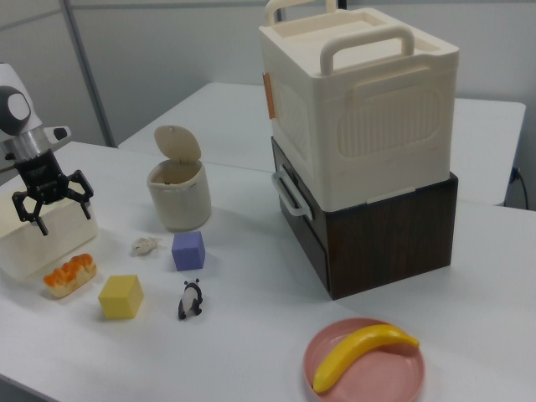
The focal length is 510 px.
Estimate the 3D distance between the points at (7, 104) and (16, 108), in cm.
2.2
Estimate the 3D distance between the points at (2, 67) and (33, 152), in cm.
16.2
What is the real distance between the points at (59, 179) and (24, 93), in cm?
18.0
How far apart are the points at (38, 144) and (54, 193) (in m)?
0.112
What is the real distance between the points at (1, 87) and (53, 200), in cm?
25.4
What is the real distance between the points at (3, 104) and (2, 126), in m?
0.037
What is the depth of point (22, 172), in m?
1.001
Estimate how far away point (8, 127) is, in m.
0.880
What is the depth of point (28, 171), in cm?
99.6
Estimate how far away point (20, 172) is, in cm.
100.3
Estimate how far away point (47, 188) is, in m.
1.039
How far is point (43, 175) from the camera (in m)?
1.005
